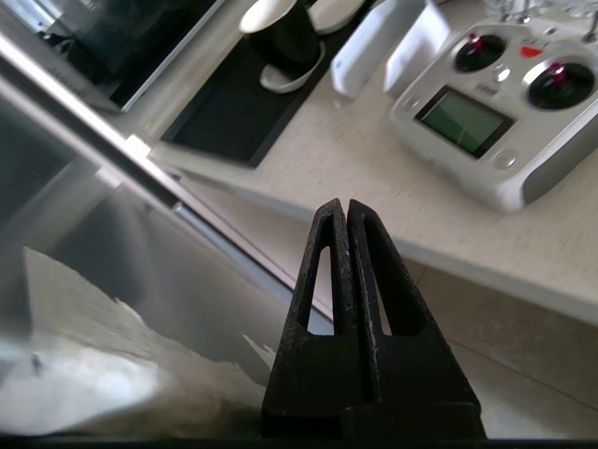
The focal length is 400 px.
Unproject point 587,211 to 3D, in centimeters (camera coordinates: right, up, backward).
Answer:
(21.7, 1.0, -29.3)

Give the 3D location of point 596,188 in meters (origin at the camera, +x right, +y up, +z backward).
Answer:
(0.228, 0.028, -0.298)

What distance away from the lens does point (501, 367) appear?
40.56 inches

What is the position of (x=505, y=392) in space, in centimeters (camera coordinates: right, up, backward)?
(52.7, -42.8, -99.8)

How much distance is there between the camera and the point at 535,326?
104.2 centimetres

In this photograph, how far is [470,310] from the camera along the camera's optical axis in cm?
114.2

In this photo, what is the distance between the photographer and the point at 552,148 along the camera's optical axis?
284mm

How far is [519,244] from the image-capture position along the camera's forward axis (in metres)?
0.307

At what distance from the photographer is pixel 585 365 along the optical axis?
944 millimetres

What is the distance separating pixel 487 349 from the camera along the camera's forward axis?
1065 mm

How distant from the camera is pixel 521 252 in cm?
30.3

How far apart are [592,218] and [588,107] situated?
0.081 meters

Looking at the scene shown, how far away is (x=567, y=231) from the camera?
293 millimetres
